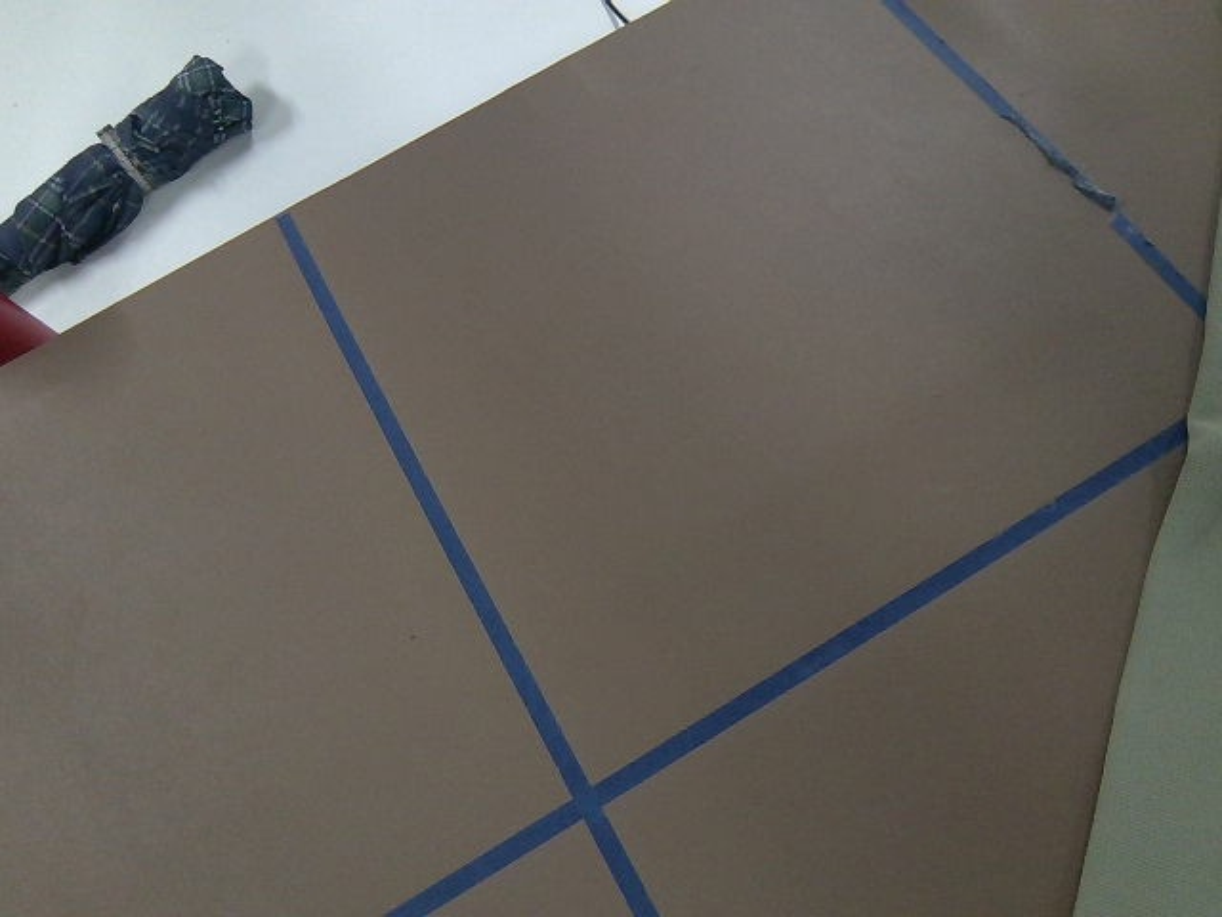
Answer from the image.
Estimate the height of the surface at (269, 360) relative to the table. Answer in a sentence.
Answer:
It's 0.0 inches up.
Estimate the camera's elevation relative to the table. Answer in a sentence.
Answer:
The camera is at 17.2 inches.
